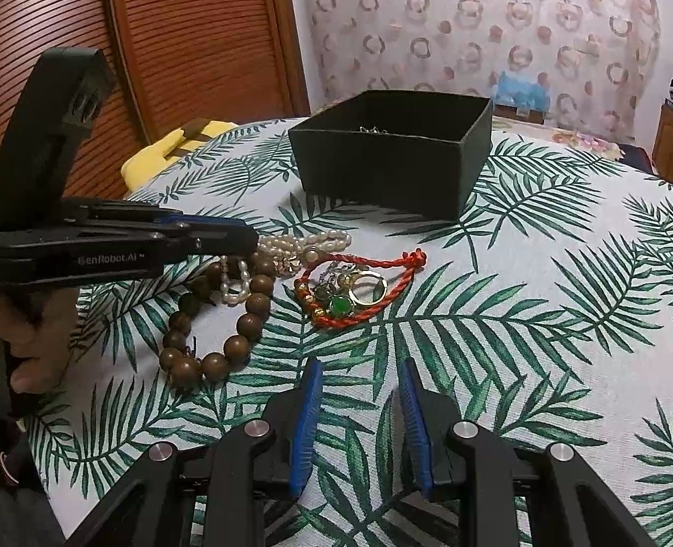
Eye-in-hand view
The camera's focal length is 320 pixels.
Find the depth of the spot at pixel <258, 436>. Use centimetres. 7 cm
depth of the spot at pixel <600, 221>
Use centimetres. 18 cm
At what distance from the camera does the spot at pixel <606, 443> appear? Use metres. 0.08 m
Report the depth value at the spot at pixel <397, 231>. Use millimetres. 202 mm
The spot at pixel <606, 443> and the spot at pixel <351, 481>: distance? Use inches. 4 in
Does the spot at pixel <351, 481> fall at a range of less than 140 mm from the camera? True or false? true
